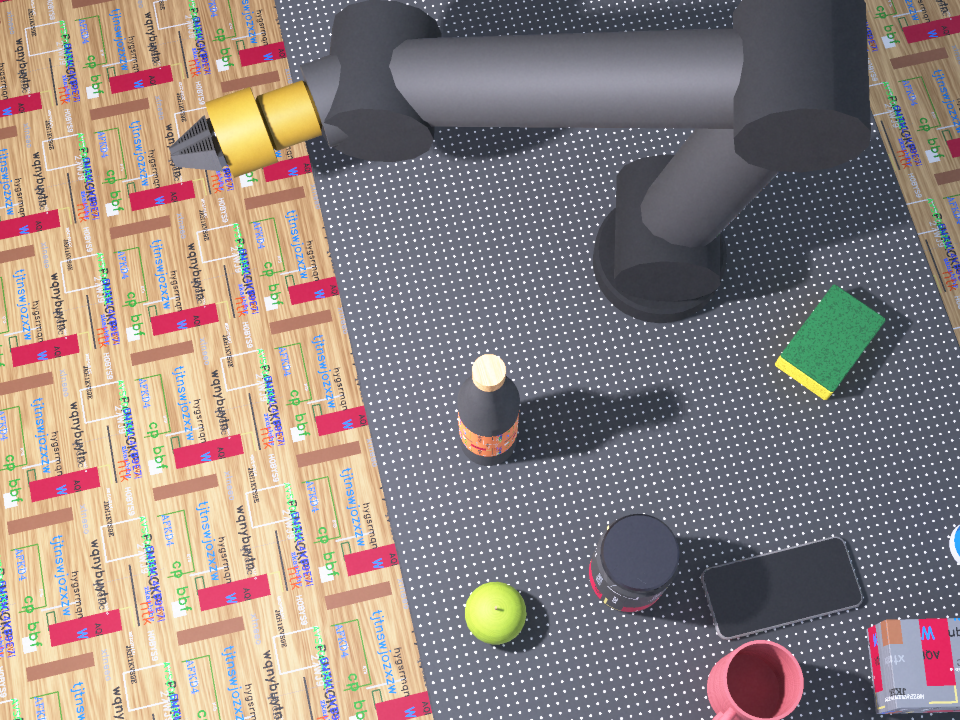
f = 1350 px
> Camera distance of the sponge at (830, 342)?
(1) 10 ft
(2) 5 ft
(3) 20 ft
(2) 5 ft
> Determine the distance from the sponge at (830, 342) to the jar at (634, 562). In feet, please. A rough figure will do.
1 ft
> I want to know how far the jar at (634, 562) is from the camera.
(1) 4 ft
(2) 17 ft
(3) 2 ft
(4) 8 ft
(1) 4 ft
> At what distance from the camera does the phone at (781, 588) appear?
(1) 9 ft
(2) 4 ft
(2) 4 ft
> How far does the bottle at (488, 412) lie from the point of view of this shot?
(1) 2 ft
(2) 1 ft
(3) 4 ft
(3) 4 ft
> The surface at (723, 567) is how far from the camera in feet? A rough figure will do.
5 ft
